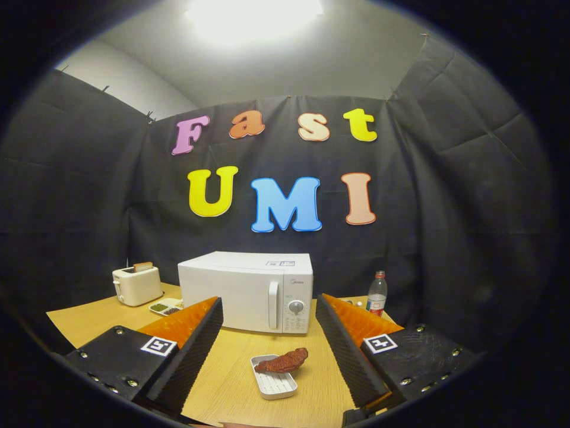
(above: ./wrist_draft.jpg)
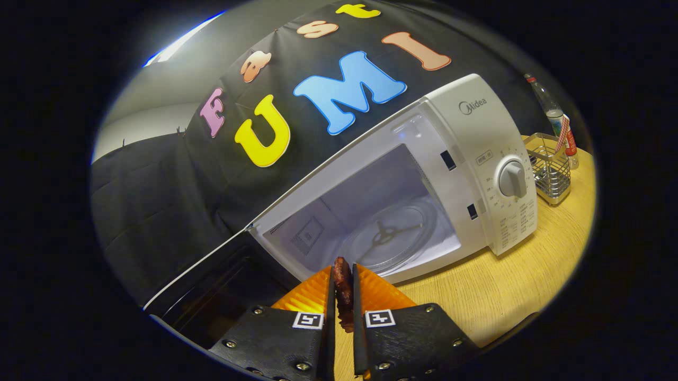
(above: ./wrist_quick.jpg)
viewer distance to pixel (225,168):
0.751 m
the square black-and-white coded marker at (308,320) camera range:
0.057 m
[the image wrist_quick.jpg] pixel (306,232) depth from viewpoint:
0.381 m
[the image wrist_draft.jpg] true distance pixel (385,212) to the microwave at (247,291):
0.771 m
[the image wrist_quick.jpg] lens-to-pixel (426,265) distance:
0.220 m
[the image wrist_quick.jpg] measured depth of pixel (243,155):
0.705 m
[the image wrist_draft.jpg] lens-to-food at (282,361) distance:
0.276 m
